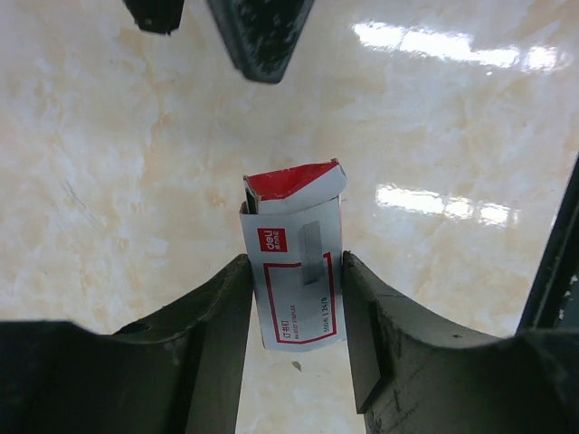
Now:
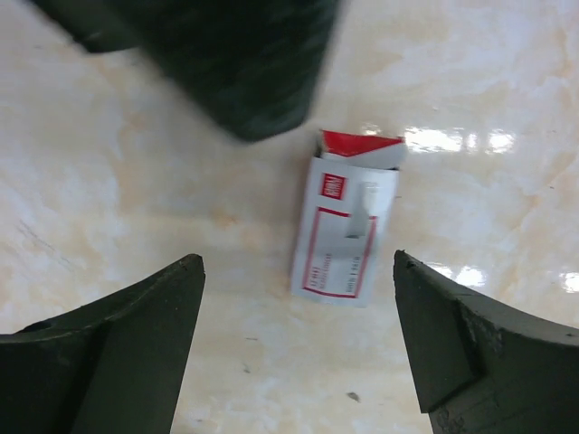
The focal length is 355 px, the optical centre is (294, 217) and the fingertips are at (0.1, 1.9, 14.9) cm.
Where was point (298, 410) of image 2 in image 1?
[250, 373]
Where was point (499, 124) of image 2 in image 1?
[420, 155]
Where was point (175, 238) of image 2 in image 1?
[178, 210]
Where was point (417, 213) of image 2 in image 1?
[356, 213]
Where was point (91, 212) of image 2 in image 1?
[120, 181]
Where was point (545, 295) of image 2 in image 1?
[452, 294]
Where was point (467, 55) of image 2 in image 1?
[399, 106]
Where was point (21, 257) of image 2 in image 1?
[59, 210]
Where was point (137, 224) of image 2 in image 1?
[152, 196]
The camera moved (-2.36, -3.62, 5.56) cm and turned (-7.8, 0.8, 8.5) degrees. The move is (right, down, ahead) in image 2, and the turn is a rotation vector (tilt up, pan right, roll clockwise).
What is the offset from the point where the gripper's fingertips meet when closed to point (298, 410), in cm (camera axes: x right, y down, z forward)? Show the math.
Same point in image 1: (250, 373)
Lens distortion: small
With the camera's turn undone = (250, 373) rotated by (7.8, -0.8, -8.5) degrees = (266, 323)
Disparity in y = 323 - 410 = -87 px
Pixels from centre = 323 - 217 = 106 px
Depth = (focal length * move down - pixels from centre * move ahead) / disparity = (355 * (-3.62) - 106 * 5.56) / (-87) = (-1285.1 - 589.36) / (-87) = -1874.46 / (-87) = 21.5 cm
Right of the camera = (x - centre x) * depth / focal length = (298 - 294) * 21.5 / 355 = 0.2 cm
Down from the camera = (y - centre y) * depth / focal length = (410 - 217) * 21.5 / 355 = 11.7 cm
From the fingertips = (right, down, depth) - fingertips = (0.2, 11.7, 21.5) - (0.1, 1.9, 14.9) = (0.1, 9.8, 6.6) cm
If I closed now, would that point be between the fingertips? no
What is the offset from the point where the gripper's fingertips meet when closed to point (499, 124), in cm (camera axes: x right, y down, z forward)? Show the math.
Same point in image 1: (420, 155)
Lens distortion: small
With the camera's turn undone = (420, 155) rotated by (7.8, -0.8, -8.5) degrees = (405, 86)
Disparity in x = 405 - 499 = -94 px
Pixels from centre = 405 - 294 = 111 px
Depth = (focal length * move right - pixels from centre * move ahead) / disparity = (355 * (-2.36) - 111 * 5.56) / (-94) = (-837.8 - 617.16) / (-94) = -1454.96 / (-94) = 15.5 cm
Right of the camera: about 9.1 cm
Down from the camera: about -4.1 cm
From the fingertips = (right, down, depth) - fingertips = (9.1, -4.1, 15.5) - (0.1, 1.9, 14.9) = (9.0, -6.0, 0.6) cm
If I closed now, would that point be between the fingertips? no
